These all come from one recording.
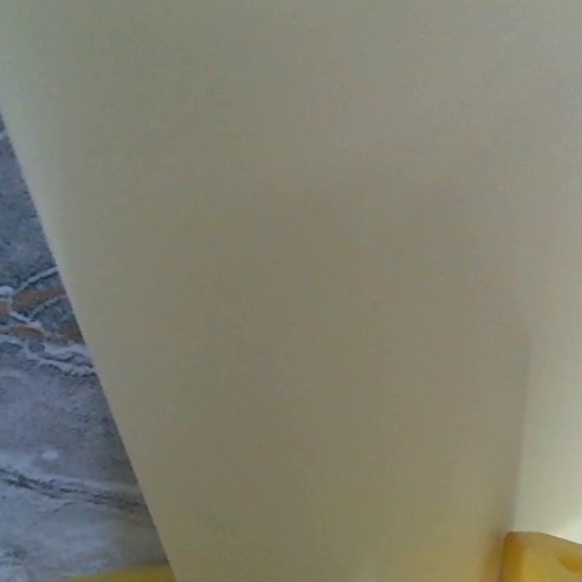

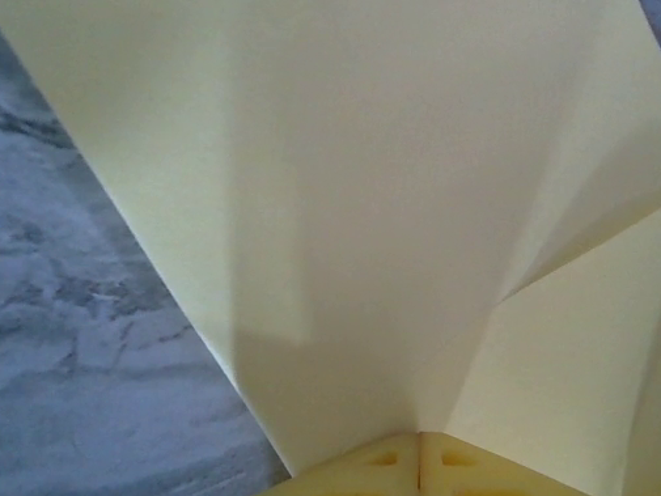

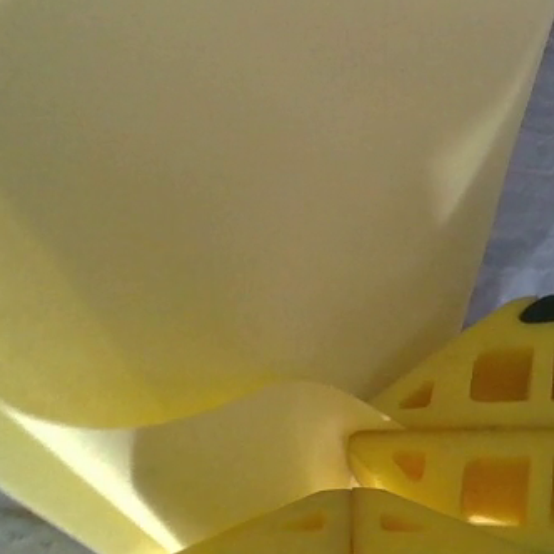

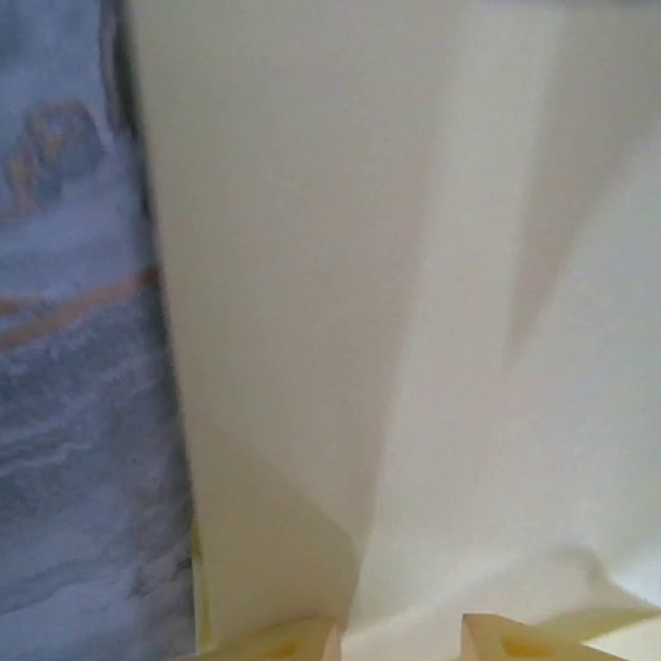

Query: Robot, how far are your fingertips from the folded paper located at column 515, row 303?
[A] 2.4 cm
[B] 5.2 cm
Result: [B] 5.2 cm
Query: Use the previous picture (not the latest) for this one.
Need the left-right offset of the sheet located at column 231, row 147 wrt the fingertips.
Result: 1.5 cm to the left
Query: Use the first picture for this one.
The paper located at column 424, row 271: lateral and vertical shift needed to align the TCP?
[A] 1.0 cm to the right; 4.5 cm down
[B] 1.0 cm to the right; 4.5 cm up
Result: [B] 1.0 cm to the right; 4.5 cm up
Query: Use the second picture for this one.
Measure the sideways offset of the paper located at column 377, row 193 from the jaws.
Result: 0.6 cm to the left
